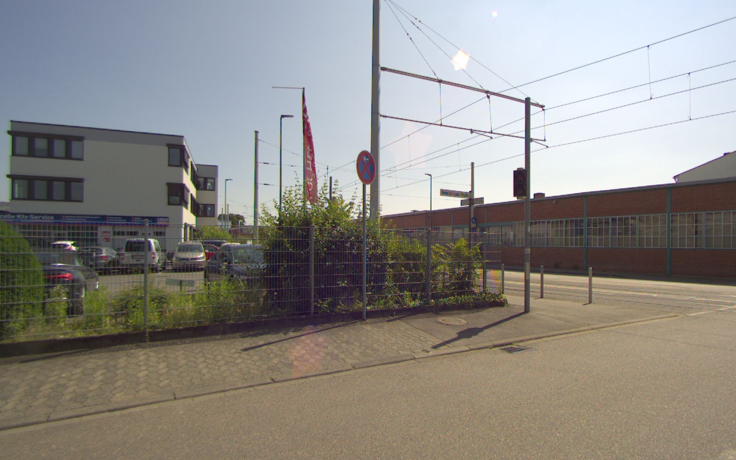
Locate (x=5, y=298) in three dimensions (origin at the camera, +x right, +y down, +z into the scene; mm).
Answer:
(-4979, 906, 5648)

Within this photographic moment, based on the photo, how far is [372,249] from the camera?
8122 millimetres

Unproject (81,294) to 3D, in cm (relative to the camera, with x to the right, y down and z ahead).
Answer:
(-458, 100, 657)

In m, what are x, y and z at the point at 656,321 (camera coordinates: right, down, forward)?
(5.00, 1.52, 6.87)

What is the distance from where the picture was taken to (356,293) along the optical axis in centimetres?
767

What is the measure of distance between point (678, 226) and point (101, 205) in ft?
142

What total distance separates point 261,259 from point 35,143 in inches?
1670

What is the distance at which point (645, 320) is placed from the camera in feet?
23.0

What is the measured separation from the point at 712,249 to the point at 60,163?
4741cm

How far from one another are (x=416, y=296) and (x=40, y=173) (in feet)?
147

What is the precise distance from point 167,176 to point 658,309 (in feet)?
127

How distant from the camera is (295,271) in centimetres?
724

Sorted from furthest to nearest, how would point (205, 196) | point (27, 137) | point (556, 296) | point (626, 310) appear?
point (205, 196), point (27, 137), point (556, 296), point (626, 310)

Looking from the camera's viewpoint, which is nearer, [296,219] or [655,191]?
[296,219]

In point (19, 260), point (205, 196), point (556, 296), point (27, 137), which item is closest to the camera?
point (19, 260)

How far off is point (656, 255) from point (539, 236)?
8.96 m

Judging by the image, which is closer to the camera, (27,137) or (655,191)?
(655,191)

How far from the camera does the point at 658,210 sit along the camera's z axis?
2454 cm

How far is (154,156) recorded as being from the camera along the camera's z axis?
1470 inches

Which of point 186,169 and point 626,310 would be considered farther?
point 186,169

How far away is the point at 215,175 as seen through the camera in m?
55.2

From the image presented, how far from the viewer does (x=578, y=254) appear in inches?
1121

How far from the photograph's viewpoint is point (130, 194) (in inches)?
1442
